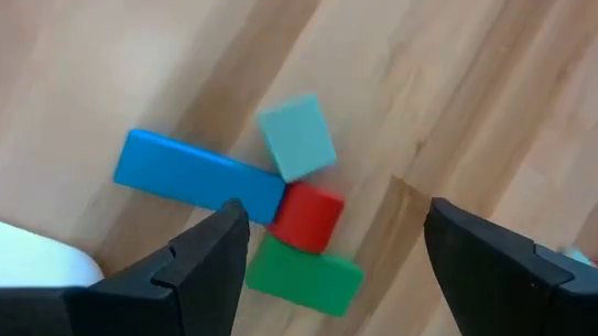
<question>Which thirds line would the blue bar have to cross the centre of the frame to reach: right or left?</question>
<answer>right</answer>
<question>If this photo were placed immediately to the left of another photo, would the blue bar be closer to the join than to this photo's outer edge?</question>
<answer>no</answer>
